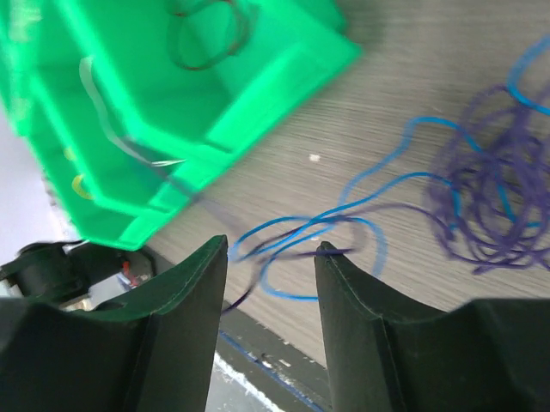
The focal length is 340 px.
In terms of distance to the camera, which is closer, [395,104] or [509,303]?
[509,303]

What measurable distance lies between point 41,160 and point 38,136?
0.028m

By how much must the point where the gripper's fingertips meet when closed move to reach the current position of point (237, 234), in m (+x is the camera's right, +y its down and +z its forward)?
(-0.033, 0.009, 0.162)

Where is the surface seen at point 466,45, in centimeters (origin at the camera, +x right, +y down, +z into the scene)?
(8.4, -7.1, 14.7)

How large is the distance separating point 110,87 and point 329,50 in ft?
0.452

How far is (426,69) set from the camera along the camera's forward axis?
16.0 cm

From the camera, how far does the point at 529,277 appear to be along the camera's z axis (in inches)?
6.41

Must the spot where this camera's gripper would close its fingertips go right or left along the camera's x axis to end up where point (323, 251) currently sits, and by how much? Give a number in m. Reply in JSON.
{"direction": "right", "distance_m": 0.020}

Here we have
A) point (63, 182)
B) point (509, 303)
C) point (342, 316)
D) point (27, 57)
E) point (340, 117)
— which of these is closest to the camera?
point (509, 303)

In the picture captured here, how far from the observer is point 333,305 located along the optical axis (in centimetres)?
10.2

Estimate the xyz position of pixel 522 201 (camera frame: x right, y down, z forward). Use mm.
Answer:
(113, -2, 153)

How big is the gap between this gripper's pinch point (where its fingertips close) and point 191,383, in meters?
0.070

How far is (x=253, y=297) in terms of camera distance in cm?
33.3

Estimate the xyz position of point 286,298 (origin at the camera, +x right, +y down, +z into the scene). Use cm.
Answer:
(0.9, 8.2, 29.7)

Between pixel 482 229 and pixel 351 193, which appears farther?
pixel 351 193

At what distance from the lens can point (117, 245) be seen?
0.396m

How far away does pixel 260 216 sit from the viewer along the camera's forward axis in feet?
0.921

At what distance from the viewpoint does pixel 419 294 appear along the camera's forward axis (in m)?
0.207

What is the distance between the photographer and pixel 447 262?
0.188 metres

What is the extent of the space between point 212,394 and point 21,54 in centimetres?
47.6

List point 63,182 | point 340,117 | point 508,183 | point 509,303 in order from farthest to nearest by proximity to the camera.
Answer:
point 63,182 > point 340,117 > point 508,183 > point 509,303

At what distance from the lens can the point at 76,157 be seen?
0.291m

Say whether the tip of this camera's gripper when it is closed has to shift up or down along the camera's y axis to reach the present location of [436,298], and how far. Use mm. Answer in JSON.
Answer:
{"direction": "down", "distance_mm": 38}

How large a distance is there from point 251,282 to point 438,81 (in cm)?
23.7

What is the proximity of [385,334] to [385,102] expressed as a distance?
0.152 meters

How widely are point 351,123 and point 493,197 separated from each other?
0.083 meters

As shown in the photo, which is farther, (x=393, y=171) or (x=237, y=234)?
(x=237, y=234)
